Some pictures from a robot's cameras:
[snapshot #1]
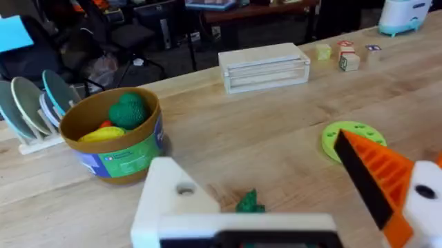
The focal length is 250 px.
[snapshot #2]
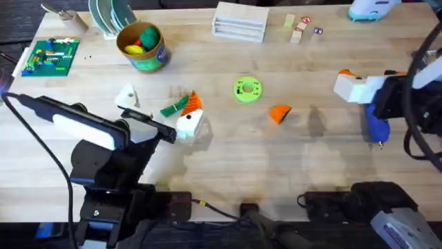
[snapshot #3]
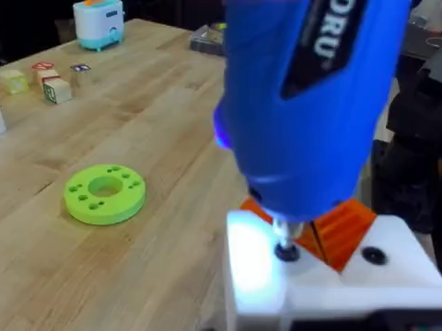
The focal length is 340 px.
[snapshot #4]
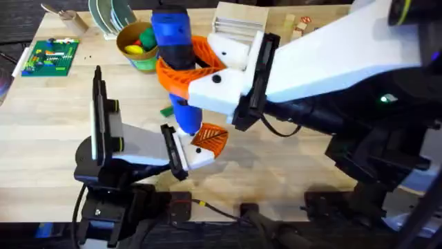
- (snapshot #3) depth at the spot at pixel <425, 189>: 461 mm
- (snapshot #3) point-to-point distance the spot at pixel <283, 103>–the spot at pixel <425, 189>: 470 mm
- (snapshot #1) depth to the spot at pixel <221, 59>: 580 mm
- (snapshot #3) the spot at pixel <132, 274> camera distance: 318 mm
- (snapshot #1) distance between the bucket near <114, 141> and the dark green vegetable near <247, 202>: 183 mm
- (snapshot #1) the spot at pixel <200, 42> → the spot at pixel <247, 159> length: 2989 mm
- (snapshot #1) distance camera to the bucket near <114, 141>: 318 mm
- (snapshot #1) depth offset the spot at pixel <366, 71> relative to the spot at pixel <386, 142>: 177 mm
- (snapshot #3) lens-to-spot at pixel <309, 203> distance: 92 mm
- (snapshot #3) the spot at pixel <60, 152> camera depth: 453 mm
